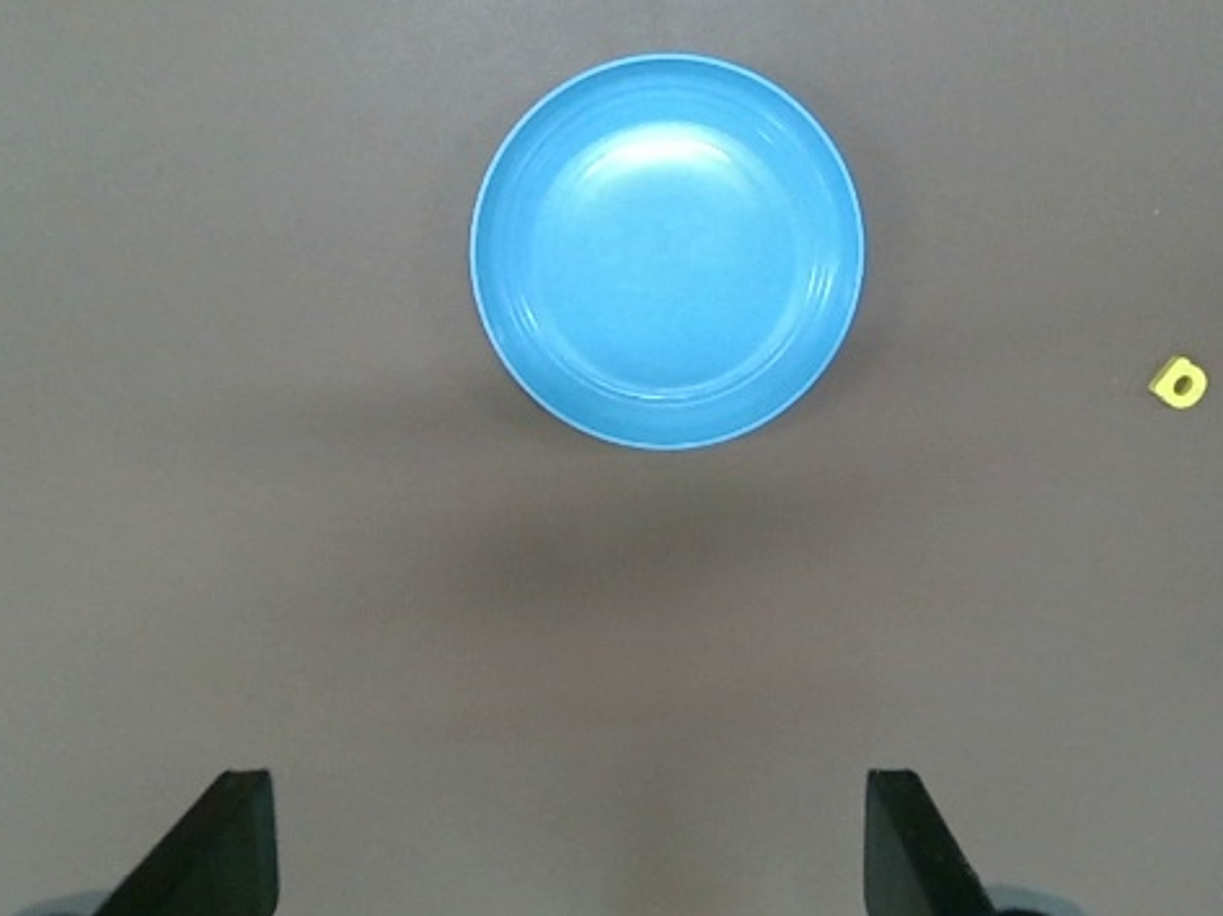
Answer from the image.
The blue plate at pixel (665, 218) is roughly 0.196 m across.
